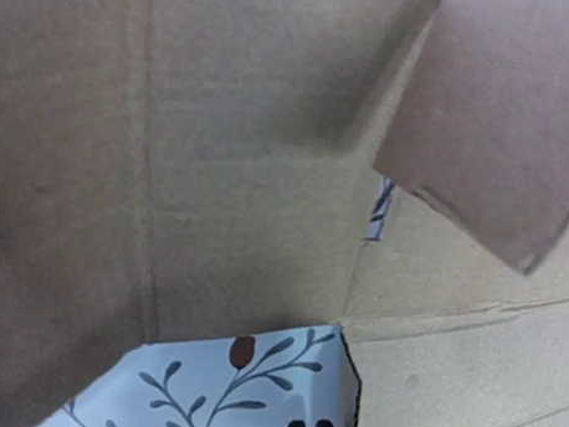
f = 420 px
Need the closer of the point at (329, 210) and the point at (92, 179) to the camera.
the point at (92, 179)
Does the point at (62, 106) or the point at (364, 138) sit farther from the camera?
the point at (364, 138)
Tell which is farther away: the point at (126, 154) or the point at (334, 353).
the point at (334, 353)
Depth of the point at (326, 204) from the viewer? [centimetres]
9.4 centimeters
